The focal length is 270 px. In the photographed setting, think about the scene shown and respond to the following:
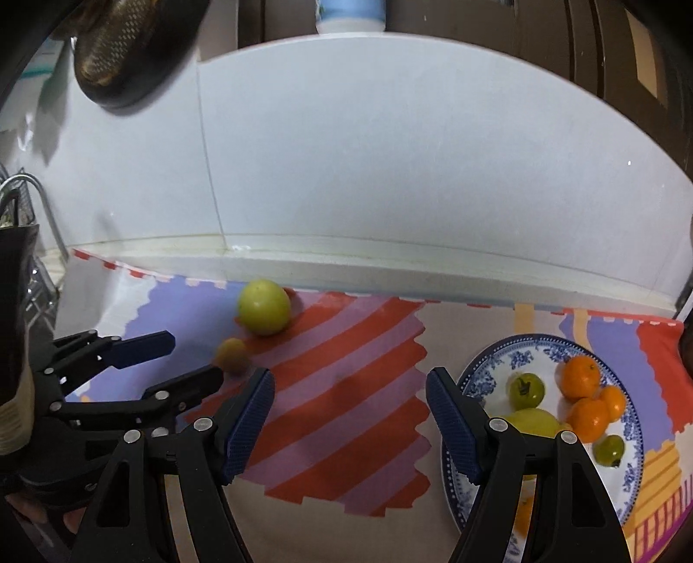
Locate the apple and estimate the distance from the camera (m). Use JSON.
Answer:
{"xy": [263, 306], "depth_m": 0.210}

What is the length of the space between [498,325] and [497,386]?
0.233 ft

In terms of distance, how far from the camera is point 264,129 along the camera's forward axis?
181 millimetres

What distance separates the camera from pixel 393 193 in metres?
0.207

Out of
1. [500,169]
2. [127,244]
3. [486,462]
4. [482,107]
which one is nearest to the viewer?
[486,462]

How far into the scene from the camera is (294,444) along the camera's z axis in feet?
0.512

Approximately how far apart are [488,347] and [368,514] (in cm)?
15.7

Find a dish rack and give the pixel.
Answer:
(35, 266)

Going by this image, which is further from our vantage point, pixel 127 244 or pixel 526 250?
pixel 127 244

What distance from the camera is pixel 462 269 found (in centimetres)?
23.2

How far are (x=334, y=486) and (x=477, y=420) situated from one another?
4.28 inches

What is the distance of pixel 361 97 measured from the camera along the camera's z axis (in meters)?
0.157

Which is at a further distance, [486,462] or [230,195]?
[230,195]

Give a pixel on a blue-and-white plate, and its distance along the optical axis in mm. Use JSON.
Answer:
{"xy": [485, 373], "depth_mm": 184}

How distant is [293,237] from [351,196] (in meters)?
0.071

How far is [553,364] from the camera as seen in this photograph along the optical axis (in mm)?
187

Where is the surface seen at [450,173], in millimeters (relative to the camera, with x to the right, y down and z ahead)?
(80, -100, 187)

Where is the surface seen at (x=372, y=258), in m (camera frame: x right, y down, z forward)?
(0.020, -0.037, 0.246)

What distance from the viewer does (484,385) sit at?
0.581 feet

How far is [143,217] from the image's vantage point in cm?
24.9

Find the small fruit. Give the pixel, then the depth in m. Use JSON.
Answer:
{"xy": [234, 355], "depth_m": 0.188}
